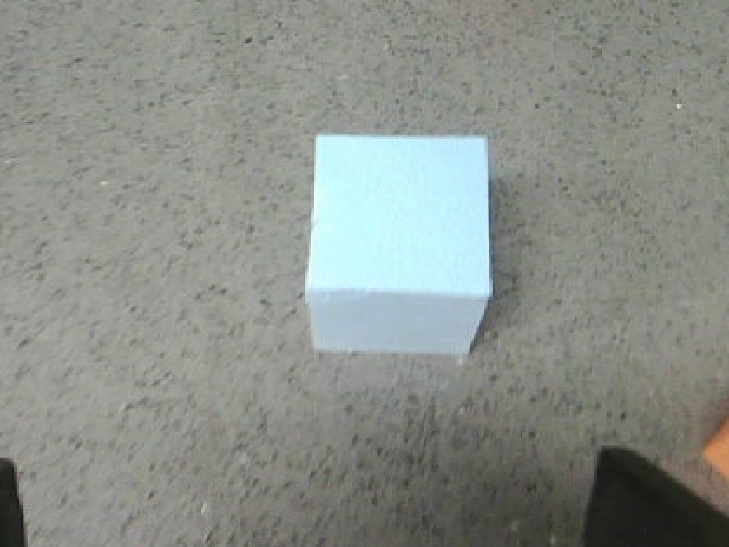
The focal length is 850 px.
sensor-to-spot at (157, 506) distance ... 30.4 cm
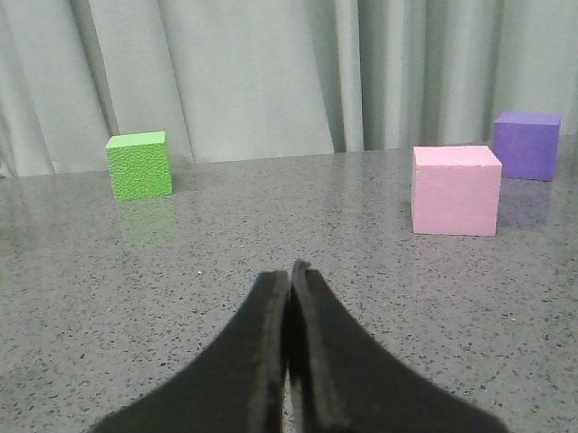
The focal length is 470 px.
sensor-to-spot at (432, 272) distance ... 32.8 cm
